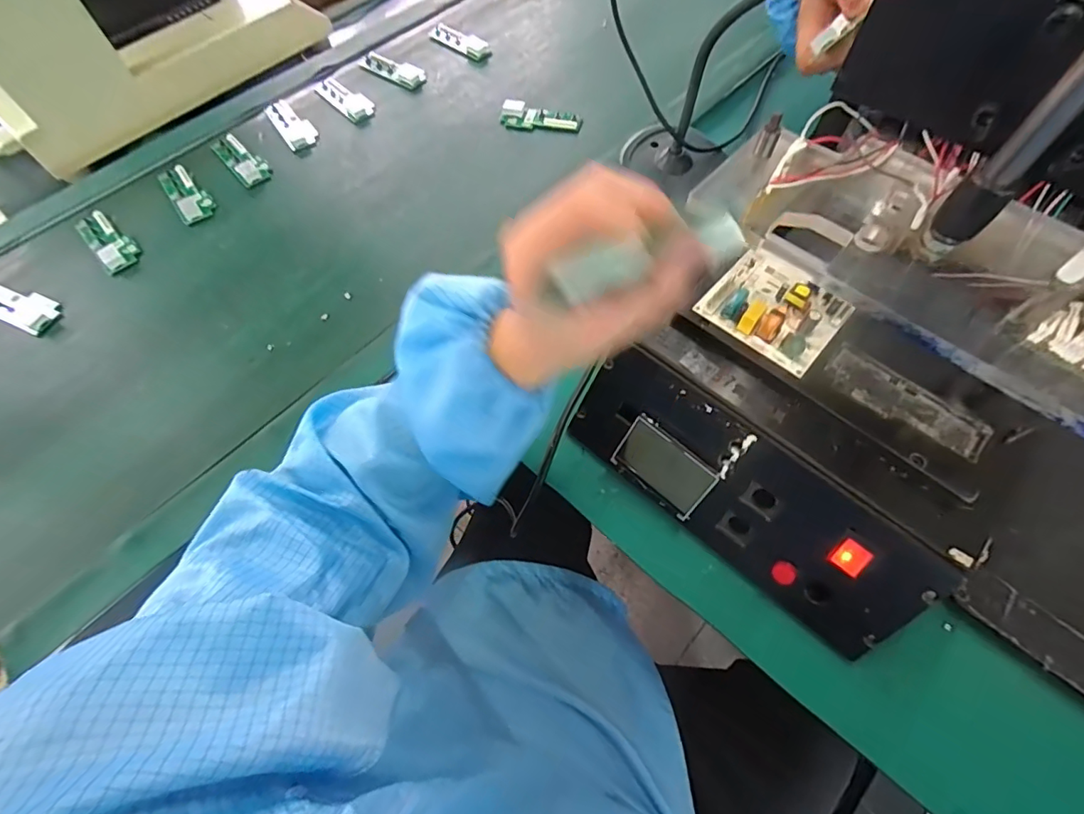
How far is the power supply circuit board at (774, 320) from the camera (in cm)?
37.0
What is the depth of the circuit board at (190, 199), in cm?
58.4
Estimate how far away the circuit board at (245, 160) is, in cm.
61.4
